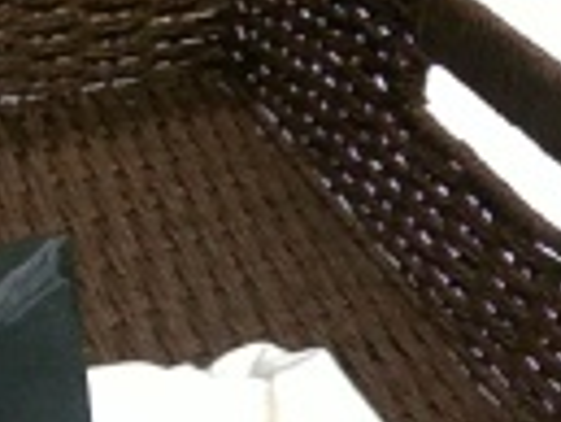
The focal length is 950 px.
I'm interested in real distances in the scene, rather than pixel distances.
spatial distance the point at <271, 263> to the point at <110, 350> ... 6.9cm
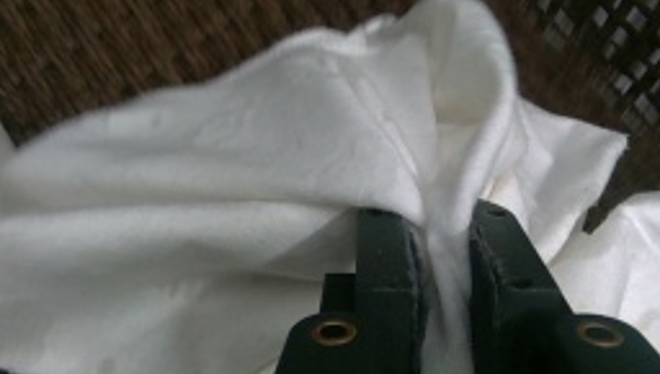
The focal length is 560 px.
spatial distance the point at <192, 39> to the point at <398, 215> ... 15.6cm
